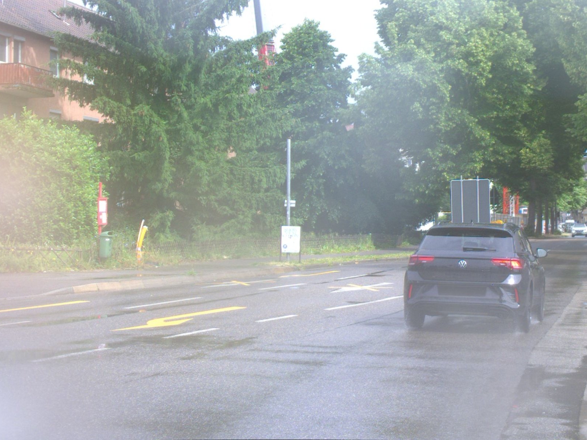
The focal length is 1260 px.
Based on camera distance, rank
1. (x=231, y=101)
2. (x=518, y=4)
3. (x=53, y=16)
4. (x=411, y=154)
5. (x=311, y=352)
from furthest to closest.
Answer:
(x=411, y=154) > (x=518, y=4) > (x=53, y=16) > (x=231, y=101) > (x=311, y=352)

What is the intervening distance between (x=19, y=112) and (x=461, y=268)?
122 feet

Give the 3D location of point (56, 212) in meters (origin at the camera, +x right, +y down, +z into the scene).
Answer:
(-8.20, -0.25, 43.32)

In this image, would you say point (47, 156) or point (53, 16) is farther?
point (53, 16)

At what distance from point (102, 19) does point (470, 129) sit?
18.9 meters

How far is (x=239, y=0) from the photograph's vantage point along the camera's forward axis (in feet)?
157

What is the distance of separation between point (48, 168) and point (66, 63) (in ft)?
18.5

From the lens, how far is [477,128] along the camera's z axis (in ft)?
190

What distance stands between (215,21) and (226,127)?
4.02 metres

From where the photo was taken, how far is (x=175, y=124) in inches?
1842

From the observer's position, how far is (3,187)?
43540 mm

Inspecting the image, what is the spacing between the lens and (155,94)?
161 ft

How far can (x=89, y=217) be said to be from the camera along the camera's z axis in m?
43.9

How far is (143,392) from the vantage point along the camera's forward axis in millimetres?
11007

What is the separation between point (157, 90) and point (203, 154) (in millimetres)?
4388

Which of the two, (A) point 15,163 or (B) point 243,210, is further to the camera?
(B) point 243,210

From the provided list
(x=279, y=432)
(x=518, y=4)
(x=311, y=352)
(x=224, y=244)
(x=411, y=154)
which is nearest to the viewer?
(x=279, y=432)

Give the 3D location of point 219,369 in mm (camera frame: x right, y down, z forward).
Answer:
(-768, 1541, 13080)

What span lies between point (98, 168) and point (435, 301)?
28.8m

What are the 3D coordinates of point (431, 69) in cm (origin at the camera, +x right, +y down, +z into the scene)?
(608, -662, 5569)

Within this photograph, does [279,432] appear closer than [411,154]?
Yes

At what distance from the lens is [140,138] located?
4780cm

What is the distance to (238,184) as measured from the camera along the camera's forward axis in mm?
50001
